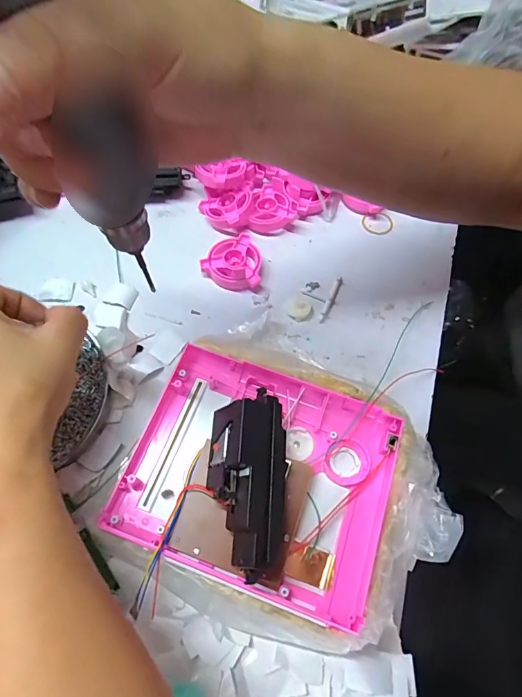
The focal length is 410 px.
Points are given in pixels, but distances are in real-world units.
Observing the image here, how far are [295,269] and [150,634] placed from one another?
0.302m

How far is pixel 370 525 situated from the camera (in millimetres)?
260

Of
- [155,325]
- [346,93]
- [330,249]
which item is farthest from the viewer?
[330,249]

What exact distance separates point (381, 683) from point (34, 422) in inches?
9.84

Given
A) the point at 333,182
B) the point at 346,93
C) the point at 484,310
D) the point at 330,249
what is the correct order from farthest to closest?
the point at 484,310 > the point at 330,249 > the point at 333,182 > the point at 346,93

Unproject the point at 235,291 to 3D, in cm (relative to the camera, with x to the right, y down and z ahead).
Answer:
(-2.3, -5.2, 37.2)

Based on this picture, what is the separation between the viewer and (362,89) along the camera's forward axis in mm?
197

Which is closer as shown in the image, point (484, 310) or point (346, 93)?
point (346, 93)

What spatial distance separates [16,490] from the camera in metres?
0.170

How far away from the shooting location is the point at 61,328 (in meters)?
0.236

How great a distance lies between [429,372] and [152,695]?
0.934 feet

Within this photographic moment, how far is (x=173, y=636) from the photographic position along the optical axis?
25.3 cm

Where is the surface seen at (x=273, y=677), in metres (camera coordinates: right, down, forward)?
(0.007, 0.199, 0.248)

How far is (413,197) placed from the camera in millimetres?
252

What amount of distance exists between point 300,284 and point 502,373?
686 millimetres

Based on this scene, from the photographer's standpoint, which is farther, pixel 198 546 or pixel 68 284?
pixel 68 284

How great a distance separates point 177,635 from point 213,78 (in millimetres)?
295

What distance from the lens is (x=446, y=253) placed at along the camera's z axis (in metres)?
0.406

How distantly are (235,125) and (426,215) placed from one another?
0.166 metres

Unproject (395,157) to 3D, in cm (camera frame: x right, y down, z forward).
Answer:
(7.3, -10.3, 22.2)

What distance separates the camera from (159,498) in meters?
0.265

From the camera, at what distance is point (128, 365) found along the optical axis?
0.331 metres

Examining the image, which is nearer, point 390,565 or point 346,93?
point 346,93
